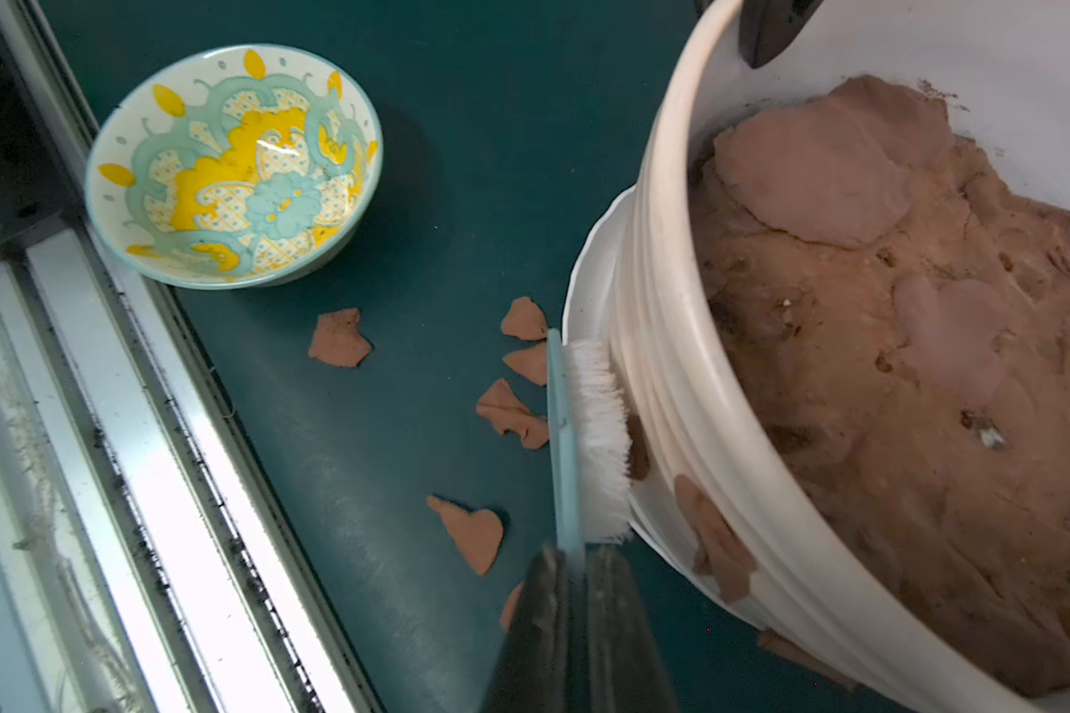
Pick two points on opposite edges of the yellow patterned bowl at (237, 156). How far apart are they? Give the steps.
Actual size ~ 11.5 cm
Opposite edges: (220, 49), (245, 286)
Apparent size = sqrt((245 - 220)**2 + (286 - 49)**2) = 238 px
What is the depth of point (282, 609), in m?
0.23
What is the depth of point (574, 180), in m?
0.33
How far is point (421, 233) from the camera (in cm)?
30.7
